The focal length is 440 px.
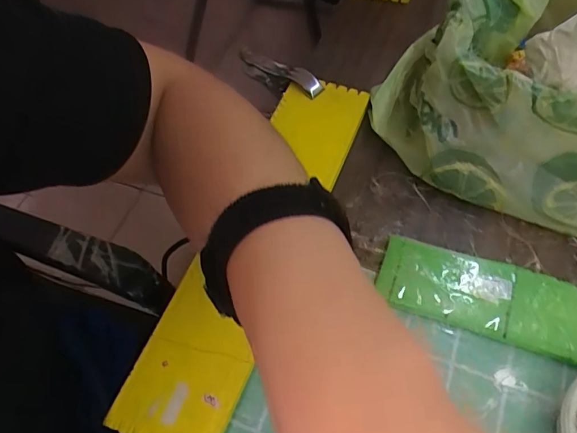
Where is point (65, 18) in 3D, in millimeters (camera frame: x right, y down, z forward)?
(-115, -102, 233)

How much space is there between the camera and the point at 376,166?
16.21 inches

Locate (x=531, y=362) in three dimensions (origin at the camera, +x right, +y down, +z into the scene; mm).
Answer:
(179, 107, 320)

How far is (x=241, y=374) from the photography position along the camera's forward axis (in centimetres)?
31.6

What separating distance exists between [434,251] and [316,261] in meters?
0.192

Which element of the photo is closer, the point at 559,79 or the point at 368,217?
the point at 559,79

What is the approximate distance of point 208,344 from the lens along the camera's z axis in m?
0.329

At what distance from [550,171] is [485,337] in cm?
13.7

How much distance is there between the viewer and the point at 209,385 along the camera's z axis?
0.316 meters

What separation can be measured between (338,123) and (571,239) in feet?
0.812

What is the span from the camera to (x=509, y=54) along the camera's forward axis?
0.373 metres

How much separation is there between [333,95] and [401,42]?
15.6cm

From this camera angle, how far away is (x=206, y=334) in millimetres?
332

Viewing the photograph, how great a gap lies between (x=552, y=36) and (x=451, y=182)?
12.4 cm

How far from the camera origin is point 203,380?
1.044 feet

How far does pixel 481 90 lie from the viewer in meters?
0.312

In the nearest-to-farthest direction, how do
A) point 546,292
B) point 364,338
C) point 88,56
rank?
point 364,338
point 88,56
point 546,292

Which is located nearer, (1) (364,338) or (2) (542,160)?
(1) (364,338)

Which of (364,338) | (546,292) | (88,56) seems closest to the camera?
(364,338)

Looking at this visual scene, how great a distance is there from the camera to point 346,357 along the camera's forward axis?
166 mm

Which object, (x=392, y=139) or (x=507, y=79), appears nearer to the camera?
(x=507, y=79)

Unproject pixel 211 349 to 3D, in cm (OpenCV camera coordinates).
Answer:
(-5.7, 9.8, 32.7)

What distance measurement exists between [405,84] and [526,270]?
200 mm
